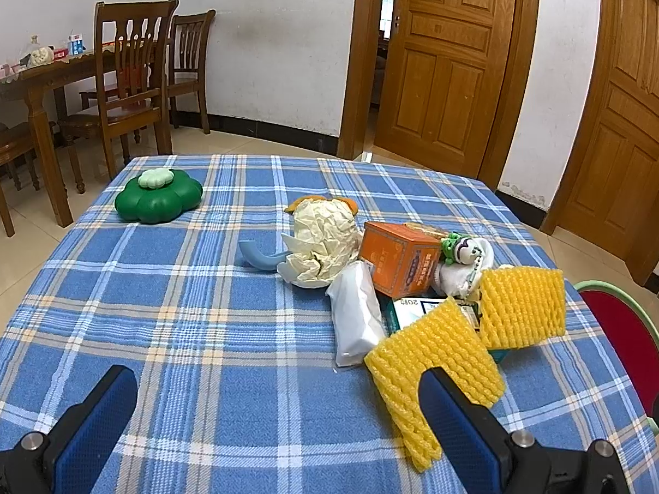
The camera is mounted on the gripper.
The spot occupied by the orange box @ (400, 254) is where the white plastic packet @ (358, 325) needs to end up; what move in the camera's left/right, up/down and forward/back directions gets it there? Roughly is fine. Right 0.03 m; up 0.04 m; forward 0.02 m.
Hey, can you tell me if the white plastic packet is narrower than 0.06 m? Yes.
